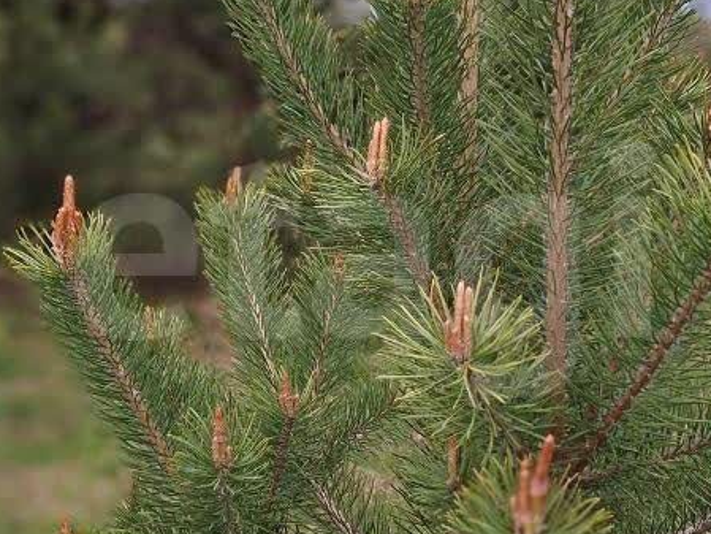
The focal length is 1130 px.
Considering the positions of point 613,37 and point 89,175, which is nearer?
point 613,37

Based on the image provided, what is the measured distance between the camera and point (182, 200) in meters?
6.73

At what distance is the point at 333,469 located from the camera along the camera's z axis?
1.92m

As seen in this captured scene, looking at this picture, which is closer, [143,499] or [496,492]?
[496,492]

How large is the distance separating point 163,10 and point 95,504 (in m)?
3.64

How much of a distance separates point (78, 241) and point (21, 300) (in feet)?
30.1

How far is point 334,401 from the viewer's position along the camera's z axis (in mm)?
1914

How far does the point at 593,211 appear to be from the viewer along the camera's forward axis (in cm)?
186

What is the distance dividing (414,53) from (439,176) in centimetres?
21

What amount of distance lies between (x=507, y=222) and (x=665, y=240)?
33 cm

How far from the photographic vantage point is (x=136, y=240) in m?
4.94

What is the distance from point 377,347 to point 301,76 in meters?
0.60

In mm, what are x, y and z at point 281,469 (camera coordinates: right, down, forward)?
(-119, 325, 1810)

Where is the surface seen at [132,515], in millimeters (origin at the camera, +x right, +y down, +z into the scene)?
(-394, 439, 1994)

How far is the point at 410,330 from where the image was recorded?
6.06ft

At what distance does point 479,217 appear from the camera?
6.18ft

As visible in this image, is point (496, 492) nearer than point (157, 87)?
Yes

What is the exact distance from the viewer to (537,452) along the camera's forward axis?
1777 millimetres

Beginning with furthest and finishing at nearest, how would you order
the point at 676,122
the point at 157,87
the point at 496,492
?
1. the point at 157,87
2. the point at 676,122
3. the point at 496,492

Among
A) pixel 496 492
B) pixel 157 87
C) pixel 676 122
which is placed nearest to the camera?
pixel 496 492

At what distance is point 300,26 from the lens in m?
1.83

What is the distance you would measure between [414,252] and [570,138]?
304 mm

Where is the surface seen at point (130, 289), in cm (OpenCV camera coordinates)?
(-39, 4, 196)
